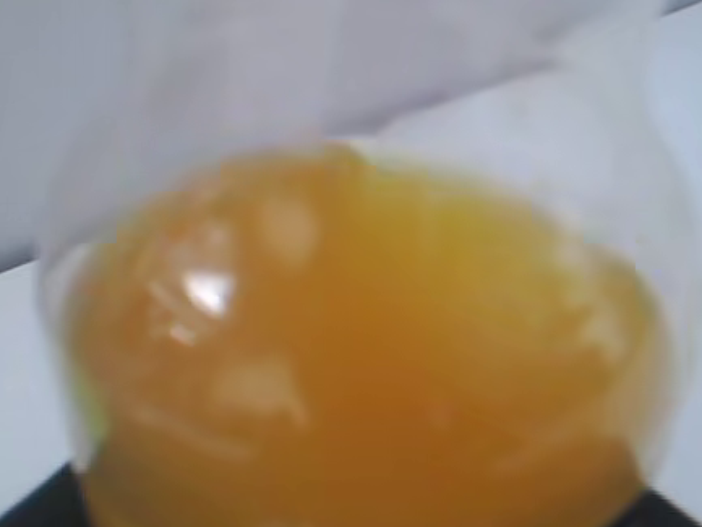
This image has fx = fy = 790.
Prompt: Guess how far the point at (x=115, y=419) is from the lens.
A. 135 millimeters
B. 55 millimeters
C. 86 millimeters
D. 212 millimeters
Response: D

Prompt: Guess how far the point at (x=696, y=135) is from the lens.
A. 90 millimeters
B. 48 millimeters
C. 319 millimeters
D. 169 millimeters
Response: C

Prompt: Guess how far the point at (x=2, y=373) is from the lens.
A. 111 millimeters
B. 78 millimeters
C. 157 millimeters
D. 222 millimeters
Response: D

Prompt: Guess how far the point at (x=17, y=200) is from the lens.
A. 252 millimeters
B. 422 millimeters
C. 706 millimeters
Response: A

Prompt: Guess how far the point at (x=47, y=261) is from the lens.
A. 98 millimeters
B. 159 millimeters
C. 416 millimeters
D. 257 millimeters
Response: D

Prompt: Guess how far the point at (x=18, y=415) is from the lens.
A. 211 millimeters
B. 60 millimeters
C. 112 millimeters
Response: A

